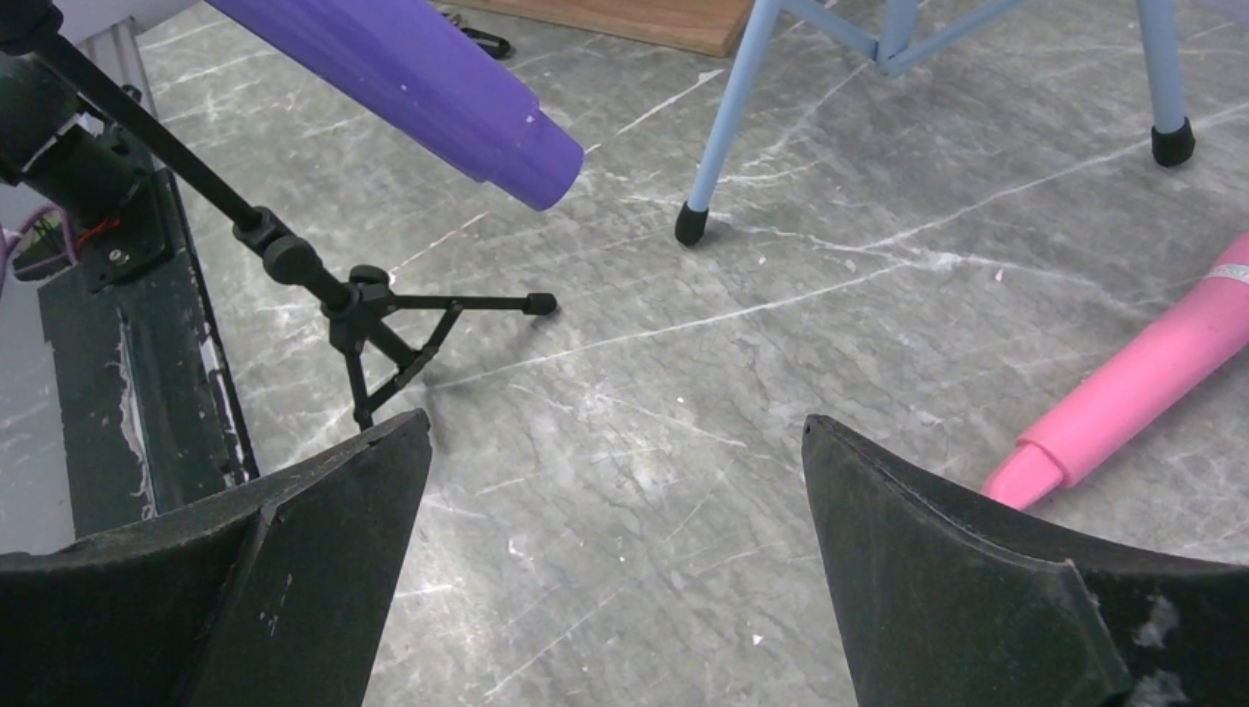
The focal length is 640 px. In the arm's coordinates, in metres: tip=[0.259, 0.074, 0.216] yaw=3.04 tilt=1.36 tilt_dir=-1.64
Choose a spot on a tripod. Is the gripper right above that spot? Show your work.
Tripod: at (357, 301)
Where the gripper would land: (701, 571)
Gap right in the image ≈ -0.165 m
Gap up in the image ≈ 0.126 m
Image right, in the arm's axes = (cos(yaw), sin(yaw)) = (cos(3.04), sin(3.04)) = (-0.995, 0.101)
Image up, in the arm's axes = (-sin(yaw), cos(yaw)) = (-0.101, -0.995)
Move = gap right · image right + gap up · image up = -0.165 · (-0.995, 0.101) + 0.126 · (-0.101, -0.995) = (0.151, -0.142) m
Goal = tip + move = (0.259, 0.074) + (0.151, -0.142) = (0.410, -0.068) m
Length of the move = √(0.151² + (-0.142)²) = 0.207 m
Lined up (within 0.02 m)? 0.207 ≥ 0.02, so no
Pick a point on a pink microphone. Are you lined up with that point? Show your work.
Pink microphone: at (1190, 342)
Where the gripper would land: (701, 571)
Gap right in the image ≈ 0.246 m
Gap up in the image ≈ 0.093 m
Image right, in the arm's axes = (cos(yaw), sin(yaw)) = (cos(3.04), sin(3.04)) = (-0.995, 0.101)
Image up, in the arm's axes = (-sin(yaw), cos(yaw)) = (-0.101, -0.995)
Move = gap right · image right + gap up · image up = 0.246 · (-0.995, 0.101) + 0.093 · (-0.101, -0.995) = (-0.254, -0.068) m
Goal = tip + move = (0.259, 0.074) + (-0.254, -0.068) = (0.005, 0.006) m
Length of the move = √((-0.254)² + (-0.068)²) = 0.263 m
Lined up (within 0.02 m)? 0.263 ≥ 0.02, so no
